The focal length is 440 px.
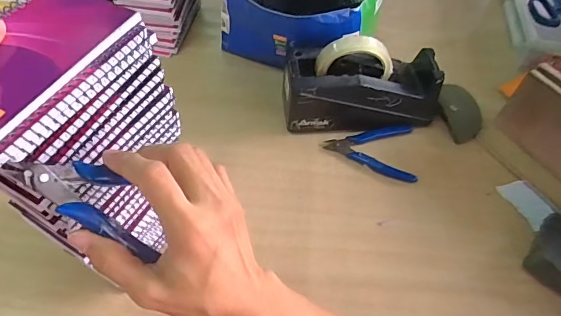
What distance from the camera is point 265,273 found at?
0.316 m

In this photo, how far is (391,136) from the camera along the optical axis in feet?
2.080

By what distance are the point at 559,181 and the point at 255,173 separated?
16.50 inches

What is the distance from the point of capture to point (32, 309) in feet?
1.551

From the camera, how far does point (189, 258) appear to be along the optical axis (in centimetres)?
25.8

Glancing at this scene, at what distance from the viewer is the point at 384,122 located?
626mm

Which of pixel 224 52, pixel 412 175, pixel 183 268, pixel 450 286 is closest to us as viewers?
pixel 183 268

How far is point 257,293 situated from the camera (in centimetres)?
29.9

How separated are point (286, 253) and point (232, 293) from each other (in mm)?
255

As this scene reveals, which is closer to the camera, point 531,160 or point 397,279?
point 397,279

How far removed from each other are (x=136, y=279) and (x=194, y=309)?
4.0cm

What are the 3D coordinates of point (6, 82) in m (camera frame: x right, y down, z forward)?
(-0.184, -0.051, 0.285)

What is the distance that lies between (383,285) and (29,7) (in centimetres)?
44.6

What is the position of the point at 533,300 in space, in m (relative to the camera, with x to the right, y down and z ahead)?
(0.297, 0.166, 0.530)

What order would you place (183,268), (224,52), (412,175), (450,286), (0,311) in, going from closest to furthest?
(183,268) < (0,311) < (450,286) < (412,175) < (224,52)

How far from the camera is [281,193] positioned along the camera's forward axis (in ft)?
1.878

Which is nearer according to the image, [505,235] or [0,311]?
[0,311]

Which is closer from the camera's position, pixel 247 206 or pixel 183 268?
pixel 183 268

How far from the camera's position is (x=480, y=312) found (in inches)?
20.45

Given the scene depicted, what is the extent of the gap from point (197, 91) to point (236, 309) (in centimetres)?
45.7

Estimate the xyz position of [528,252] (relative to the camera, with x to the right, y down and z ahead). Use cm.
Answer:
(30.2, 11.5, 54.6)

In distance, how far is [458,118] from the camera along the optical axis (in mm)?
639

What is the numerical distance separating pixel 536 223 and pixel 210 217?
493 millimetres
